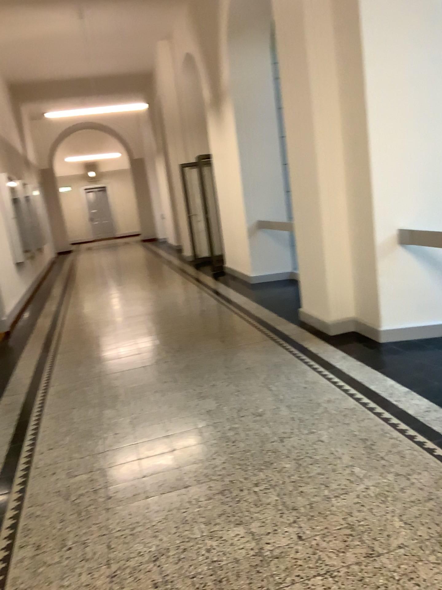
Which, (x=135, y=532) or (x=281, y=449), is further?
(x=281, y=449)

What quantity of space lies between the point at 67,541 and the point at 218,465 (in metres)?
0.84

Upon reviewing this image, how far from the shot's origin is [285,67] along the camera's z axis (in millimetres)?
4532

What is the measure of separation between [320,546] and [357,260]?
2.88 metres

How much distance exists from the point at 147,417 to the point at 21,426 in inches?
36.4

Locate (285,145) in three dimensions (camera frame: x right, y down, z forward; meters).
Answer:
(0.64, -1.48, 4.90)

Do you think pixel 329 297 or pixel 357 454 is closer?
pixel 357 454

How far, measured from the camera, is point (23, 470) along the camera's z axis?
115 inches

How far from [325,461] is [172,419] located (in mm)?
1133

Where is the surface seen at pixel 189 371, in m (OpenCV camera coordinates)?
(-0.27, 0.64, 4.17)

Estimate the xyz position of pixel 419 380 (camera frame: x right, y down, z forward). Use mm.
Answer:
(1344, 579, 3342)

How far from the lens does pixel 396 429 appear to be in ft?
9.16

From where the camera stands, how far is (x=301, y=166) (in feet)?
15.1

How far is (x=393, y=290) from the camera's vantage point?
164 inches

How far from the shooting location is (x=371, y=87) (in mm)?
3862

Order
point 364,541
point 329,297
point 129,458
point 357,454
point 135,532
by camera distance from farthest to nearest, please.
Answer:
point 329,297, point 129,458, point 357,454, point 135,532, point 364,541

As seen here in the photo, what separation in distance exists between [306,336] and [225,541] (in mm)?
2782

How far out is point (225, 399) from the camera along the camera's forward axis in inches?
139

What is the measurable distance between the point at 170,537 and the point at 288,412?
4.10 ft

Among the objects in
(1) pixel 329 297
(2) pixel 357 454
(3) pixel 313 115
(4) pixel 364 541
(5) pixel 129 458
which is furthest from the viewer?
(1) pixel 329 297

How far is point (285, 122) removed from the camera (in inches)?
188

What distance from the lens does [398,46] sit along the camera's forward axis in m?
3.78

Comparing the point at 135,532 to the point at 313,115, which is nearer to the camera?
the point at 135,532
